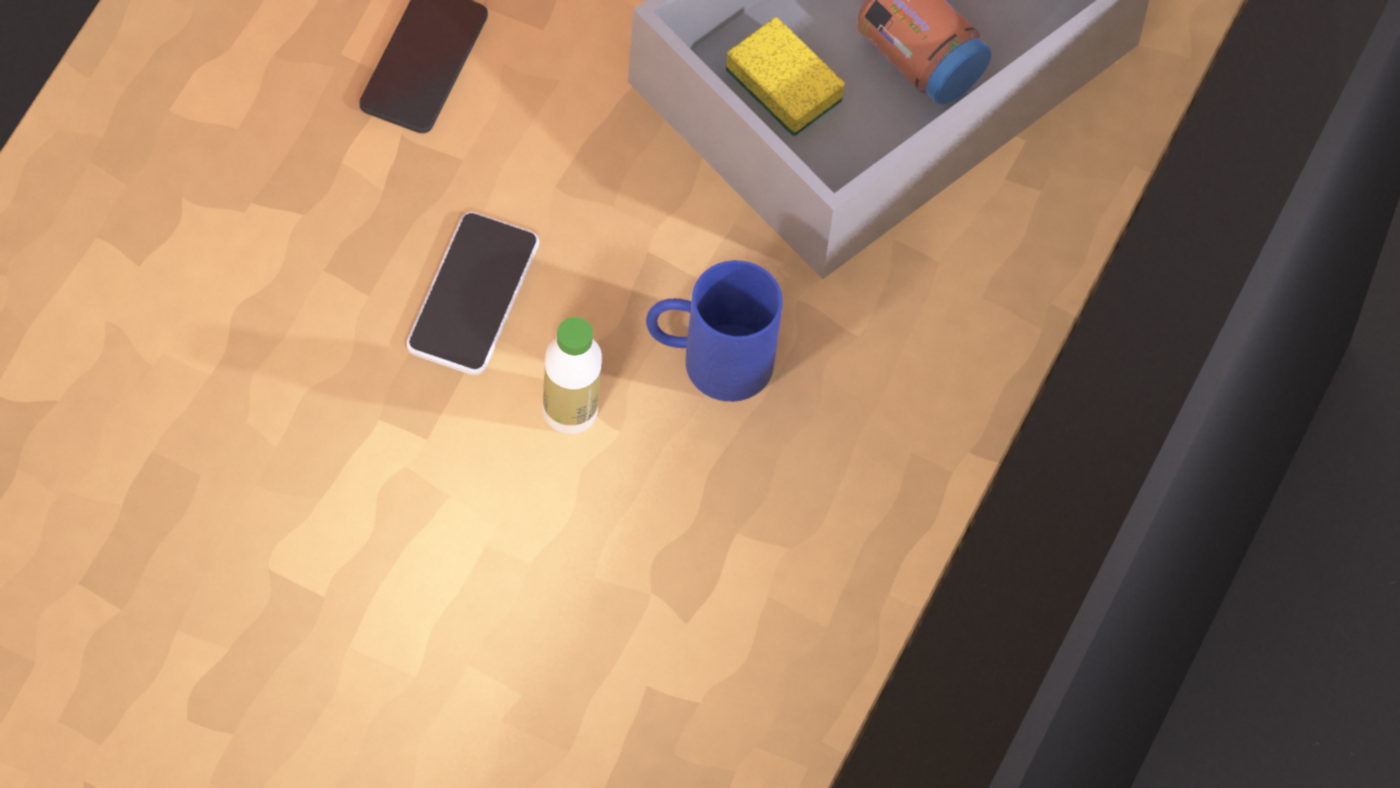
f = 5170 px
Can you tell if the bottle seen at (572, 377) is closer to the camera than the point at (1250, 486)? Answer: Yes.
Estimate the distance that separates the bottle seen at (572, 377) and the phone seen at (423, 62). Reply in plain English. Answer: The phone seen at (423, 62) lies at a distance from the bottle seen at (572, 377) of about 0.40 metres.
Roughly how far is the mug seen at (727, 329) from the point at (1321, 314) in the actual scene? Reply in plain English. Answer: The direct distance between the mug seen at (727, 329) and the point at (1321, 314) works out to 0.72 metres.
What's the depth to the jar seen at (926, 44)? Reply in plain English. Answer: Looking through the camera, the jar seen at (926, 44) is about 4.53 metres away.
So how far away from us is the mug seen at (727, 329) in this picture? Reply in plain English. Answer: The mug seen at (727, 329) is at a depth of 4.46 metres.
